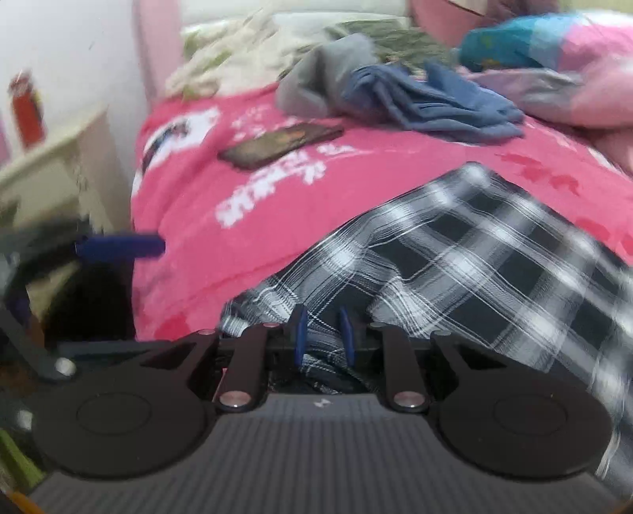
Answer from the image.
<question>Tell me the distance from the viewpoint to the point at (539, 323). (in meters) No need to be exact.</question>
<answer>0.14</answer>
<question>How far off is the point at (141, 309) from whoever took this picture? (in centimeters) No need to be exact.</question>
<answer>19</answer>
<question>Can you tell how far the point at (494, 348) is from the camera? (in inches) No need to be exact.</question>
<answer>5</answer>
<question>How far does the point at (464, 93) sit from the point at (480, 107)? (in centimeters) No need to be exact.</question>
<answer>4</answer>
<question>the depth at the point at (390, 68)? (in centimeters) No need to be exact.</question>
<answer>39</answer>
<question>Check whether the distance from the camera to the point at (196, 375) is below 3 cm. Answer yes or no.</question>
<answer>no</answer>
